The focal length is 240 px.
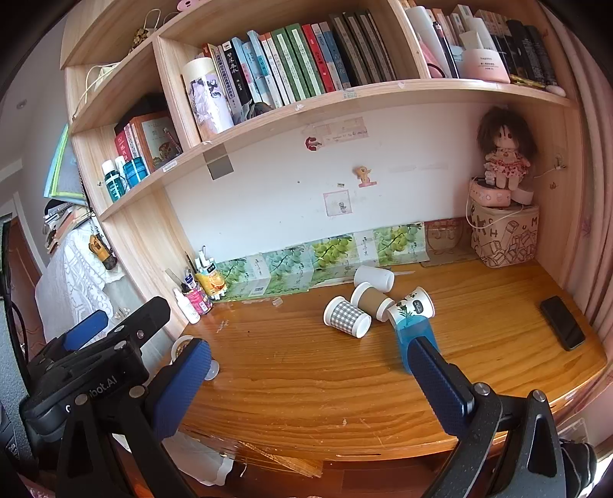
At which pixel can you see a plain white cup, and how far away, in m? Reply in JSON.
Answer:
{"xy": [374, 277], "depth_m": 0.571}

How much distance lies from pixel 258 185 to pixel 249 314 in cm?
38.1

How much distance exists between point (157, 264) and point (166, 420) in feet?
2.385

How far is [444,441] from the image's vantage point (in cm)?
24.6

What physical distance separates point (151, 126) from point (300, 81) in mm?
456

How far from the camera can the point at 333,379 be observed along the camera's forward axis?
0.420m

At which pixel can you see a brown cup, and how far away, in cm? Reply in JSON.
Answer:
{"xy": [374, 302], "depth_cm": 49.3}

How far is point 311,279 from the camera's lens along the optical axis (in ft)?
2.425

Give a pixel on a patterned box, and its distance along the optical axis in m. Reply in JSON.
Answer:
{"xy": [504, 235], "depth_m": 0.455}

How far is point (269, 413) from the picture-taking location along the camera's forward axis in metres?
0.388

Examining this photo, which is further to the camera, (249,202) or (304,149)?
(249,202)

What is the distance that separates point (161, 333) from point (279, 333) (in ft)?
1.516

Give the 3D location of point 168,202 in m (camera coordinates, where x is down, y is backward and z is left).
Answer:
(-0.241, -0.705, 0.501)

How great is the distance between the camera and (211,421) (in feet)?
1.273

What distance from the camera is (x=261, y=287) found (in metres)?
0.790

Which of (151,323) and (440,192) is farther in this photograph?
(440,192)

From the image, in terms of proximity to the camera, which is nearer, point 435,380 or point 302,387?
point 435,380

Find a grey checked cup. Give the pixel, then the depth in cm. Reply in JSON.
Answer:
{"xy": [347, 317], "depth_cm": 47.6}

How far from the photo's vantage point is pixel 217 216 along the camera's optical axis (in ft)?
2.388

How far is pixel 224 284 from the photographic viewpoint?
80.0cm

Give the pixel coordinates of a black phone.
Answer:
(562, 323)

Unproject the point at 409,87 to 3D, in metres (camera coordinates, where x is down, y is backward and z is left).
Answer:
(-0.250, -0.228, -0.135)
